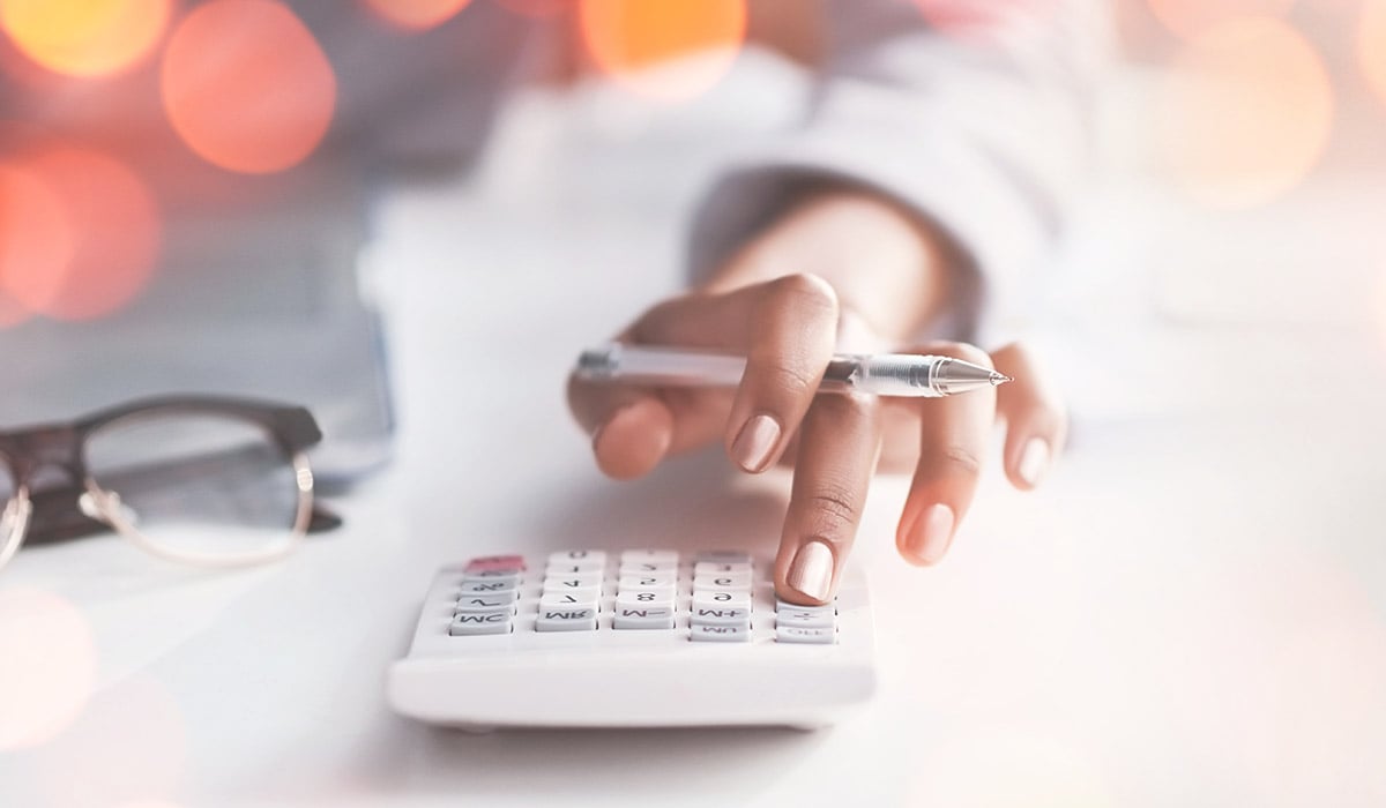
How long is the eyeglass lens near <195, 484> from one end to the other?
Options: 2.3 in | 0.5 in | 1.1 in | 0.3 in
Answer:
2.3 in
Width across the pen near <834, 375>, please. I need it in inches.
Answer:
0.4 in
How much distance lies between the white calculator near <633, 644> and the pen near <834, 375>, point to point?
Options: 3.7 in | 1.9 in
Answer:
3.7 in
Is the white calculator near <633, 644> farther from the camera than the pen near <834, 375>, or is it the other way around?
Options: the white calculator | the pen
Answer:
the pen
